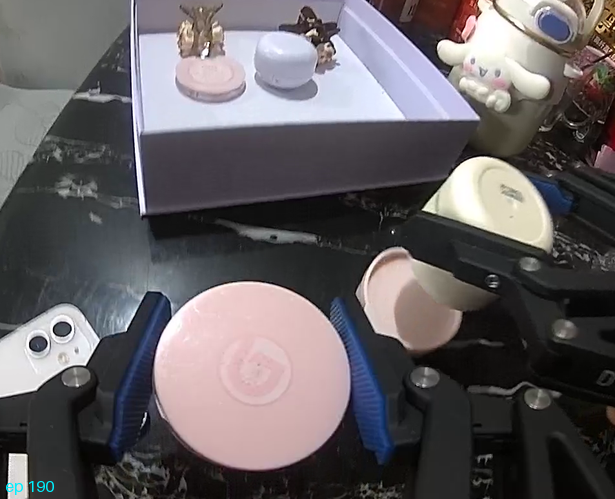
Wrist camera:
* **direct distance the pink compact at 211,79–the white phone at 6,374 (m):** 0.242
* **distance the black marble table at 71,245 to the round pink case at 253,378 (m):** 0.152
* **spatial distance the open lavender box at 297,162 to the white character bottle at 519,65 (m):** 0.184
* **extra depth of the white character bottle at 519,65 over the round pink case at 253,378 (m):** 0.145
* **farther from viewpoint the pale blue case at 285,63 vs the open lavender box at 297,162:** pale blue case
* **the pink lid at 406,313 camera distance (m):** 0.195
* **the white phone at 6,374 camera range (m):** 0.135
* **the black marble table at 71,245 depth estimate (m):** 0.187
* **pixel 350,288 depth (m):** 0.220
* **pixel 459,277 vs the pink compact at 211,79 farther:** pink compact at 211,79
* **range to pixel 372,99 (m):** 0.324
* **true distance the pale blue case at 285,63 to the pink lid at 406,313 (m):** 0.201
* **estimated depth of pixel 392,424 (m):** 0.076
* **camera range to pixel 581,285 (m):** 0.099
